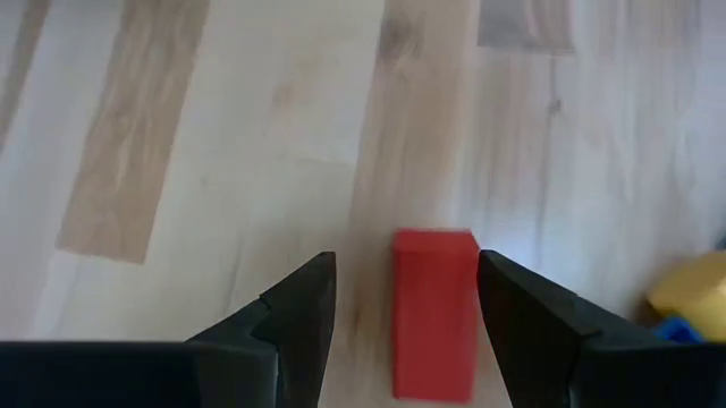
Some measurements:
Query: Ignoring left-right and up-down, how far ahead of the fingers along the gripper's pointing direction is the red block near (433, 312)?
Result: 0.8 cm
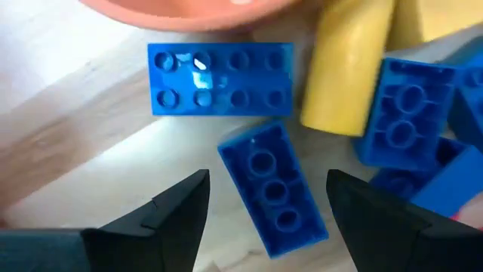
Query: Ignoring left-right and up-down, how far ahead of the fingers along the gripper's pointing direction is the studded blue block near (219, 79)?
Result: 1.0 cm
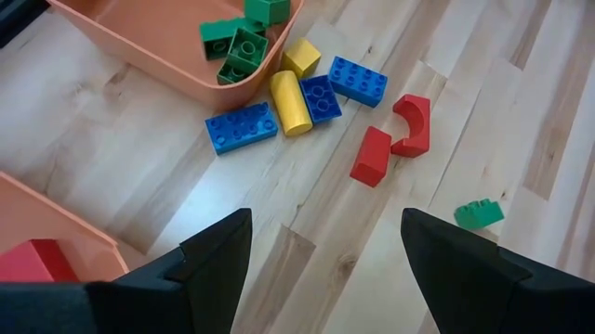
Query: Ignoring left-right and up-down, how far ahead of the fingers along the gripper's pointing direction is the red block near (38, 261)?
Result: 9.1 cm
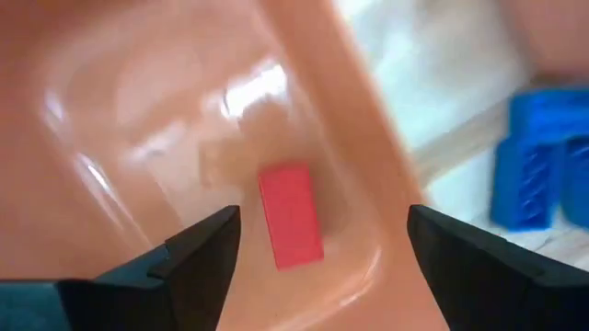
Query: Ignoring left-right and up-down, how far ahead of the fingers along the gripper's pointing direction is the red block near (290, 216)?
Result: 6.2 cm
